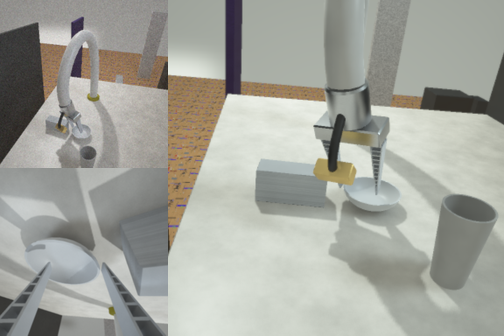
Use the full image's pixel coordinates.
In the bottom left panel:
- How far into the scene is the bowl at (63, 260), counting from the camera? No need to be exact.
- 136 mm
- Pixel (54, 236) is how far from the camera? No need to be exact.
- 107 mm
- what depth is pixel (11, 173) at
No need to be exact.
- 65 mm
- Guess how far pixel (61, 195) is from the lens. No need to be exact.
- 73 mm
